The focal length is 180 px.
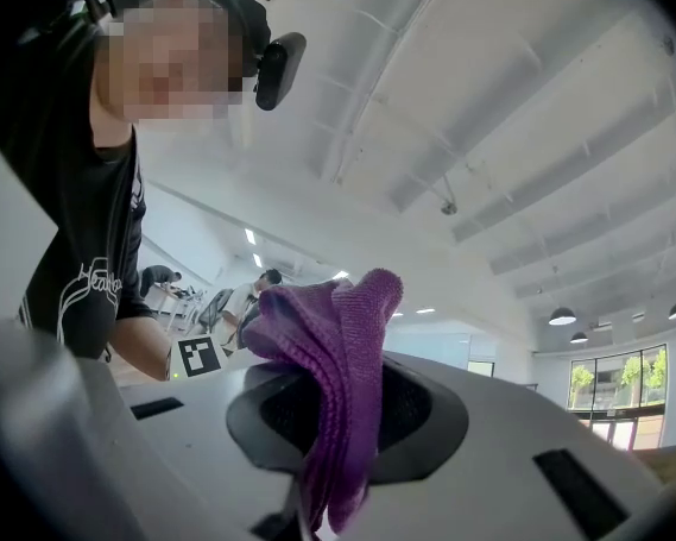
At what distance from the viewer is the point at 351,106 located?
1719 mm

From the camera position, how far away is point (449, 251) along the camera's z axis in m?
3.645

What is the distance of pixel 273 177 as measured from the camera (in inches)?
110.36

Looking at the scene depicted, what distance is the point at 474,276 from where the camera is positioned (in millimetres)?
3746

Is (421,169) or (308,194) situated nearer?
(421,169)

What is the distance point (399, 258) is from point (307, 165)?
2.375m

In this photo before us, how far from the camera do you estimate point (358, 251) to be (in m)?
3.019

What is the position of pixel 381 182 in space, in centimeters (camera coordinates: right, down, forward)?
(75.3, -153.5, 286.7)

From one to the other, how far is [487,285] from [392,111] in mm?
4543

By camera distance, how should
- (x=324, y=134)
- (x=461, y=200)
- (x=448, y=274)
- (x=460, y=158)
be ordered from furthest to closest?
(x=448, y=274)
(x=461, y=200)
(x=324, y=134)
(x=460, y=158)

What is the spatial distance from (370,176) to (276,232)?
1806mm

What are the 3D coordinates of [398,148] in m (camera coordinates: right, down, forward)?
(0.863, -1.788, 2.211)

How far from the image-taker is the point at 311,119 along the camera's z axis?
2.016 m

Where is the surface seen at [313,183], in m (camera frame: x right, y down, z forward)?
(-0.453, -1.518, 2.955)

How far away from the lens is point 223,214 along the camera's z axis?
255.1cm

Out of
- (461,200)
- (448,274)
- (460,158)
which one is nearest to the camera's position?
(460,158)

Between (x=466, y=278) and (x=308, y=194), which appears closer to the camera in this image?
(x=308, y=194)

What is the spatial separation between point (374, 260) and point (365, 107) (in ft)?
7.520

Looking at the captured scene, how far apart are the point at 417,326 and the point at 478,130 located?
668.4cm

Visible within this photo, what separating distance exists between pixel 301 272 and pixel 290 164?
526.8 cm

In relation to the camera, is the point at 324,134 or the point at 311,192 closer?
the point at 324,134

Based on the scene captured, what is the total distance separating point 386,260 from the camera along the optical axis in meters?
3.156

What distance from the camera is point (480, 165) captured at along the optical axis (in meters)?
2.005
